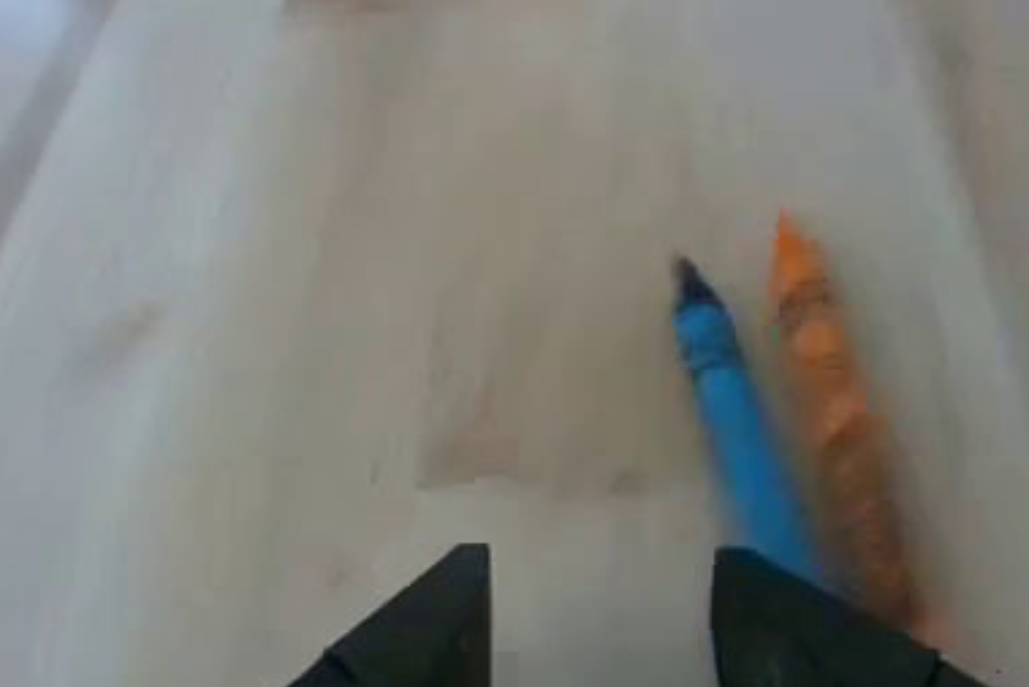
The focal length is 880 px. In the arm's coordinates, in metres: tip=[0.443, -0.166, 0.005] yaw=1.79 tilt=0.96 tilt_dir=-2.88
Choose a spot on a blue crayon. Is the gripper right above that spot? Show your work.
Blue crayon: at (764, 500)
Where the gripper would land: (607, 611)
Gap right in the image: about 0.022 m
Gap up in the image: about 0.011 m
Image right, in the arm's axes = (cos(yaw), sin(yaw)) = (cos(1.79), sin(1.79)) = (-0.217, 0.976)
Image up, in the arm's axes = (-sin(yaw), cos(yaw)) = (-0.976, -0.217)
Move = gap right * image right + gap up * image up = 0.022 * (-0.217, 0.976) + 0.011 * (-0.976, -0.217) = (-0.016, 0.019) m
Goal = tip + move = (0.443, -0.166) + (-0.016, 0.019) = (0.427, -0.147) m
Distance to move = sqrt((-0.016)^2 + 0.019^2) = 0.025 m
Lined up (within 0.02 m)? 0.025 >= 0.02, so no
